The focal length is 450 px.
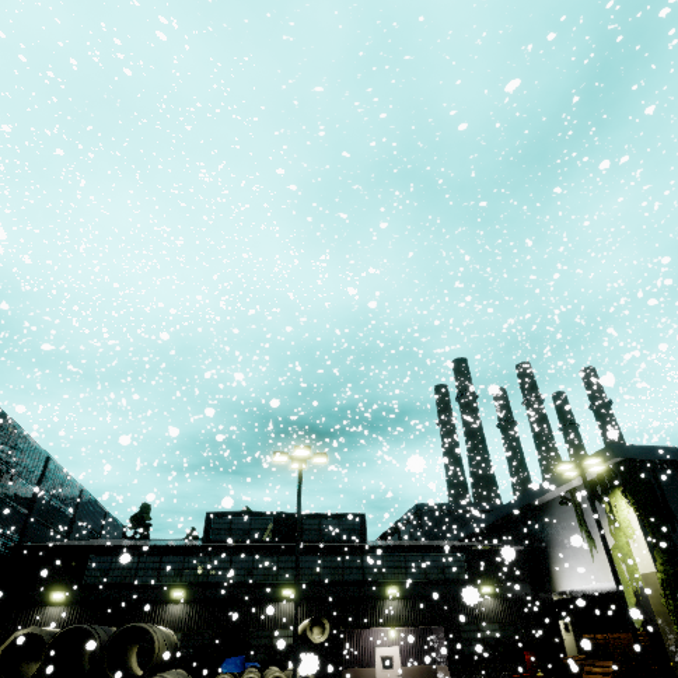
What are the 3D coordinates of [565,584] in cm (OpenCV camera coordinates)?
(1343, 1465, 2594)

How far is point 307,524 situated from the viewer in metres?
30.4

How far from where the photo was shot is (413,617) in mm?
25386

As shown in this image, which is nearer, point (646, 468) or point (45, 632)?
point (45, 632)

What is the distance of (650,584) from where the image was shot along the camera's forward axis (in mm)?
19690

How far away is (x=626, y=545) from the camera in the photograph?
70.7ft

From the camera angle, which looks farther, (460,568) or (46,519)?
(46,519)

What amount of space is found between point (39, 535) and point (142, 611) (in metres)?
14.8

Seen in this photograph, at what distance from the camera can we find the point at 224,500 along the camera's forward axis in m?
5.42

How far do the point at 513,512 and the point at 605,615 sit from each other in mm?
7969

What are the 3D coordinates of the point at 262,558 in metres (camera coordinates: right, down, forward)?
(-4.47, 13.00, 26.07)

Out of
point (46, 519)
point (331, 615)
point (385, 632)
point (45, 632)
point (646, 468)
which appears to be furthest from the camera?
point (46, 519)

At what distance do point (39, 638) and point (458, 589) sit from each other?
21847 mm

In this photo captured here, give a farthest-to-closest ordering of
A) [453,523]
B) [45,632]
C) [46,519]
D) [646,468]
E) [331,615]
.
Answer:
1. [453,523]
2. [46,519]
3. [331,615]
4. [646,468]
5. [45,632]

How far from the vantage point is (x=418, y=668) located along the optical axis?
25.6 m

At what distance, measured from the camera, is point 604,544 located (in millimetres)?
20081

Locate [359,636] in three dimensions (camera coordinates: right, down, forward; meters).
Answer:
(1.23, 17.79, 26.11)

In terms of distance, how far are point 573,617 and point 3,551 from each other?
38.3 metres

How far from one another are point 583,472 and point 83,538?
1670 inches

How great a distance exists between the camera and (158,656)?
17245 mm

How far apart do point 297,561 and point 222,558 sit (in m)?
10.3

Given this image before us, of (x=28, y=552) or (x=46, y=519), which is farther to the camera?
(x=46, y=519)

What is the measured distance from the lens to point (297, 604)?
1682 centimetres
